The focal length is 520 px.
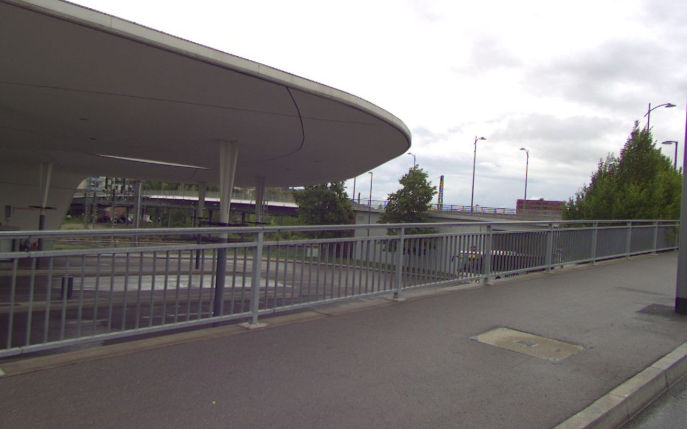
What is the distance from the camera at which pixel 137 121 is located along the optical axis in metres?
14.4

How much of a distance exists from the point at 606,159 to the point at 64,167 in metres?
32.4

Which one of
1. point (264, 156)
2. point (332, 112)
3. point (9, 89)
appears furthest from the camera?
point (264, 156)

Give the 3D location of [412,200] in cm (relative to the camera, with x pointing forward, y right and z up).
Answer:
(5589, 701, 140)

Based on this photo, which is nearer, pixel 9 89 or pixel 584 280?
pixel 584 280

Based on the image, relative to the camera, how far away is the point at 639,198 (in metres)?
17.7

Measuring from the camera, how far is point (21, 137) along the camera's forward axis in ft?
63.5

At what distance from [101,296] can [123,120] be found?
40.4ft

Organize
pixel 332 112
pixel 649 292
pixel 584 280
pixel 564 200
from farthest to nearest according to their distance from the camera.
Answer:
pixel 564 200
pixel 332 112
pixel 584 280
pixel 649 292

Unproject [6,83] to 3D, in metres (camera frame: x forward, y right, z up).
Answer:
(10.57, -7.41, 2.77)

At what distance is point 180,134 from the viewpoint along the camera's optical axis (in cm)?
1650

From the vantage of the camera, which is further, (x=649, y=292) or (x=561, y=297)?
(x=649, y=292)

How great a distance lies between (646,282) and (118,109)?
1199 cm

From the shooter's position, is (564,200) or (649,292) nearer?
(649,292)

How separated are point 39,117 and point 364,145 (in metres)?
11.0

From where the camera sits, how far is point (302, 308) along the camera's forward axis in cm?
2699

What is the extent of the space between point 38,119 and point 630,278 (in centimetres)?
1719

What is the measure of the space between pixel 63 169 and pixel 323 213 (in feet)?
102

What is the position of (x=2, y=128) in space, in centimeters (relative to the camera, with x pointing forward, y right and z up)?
(1821, -1295, 316)

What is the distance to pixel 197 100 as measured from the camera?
12416 millimetres

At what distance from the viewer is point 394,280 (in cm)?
710

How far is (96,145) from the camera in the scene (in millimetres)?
20684

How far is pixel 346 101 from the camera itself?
13.9 m
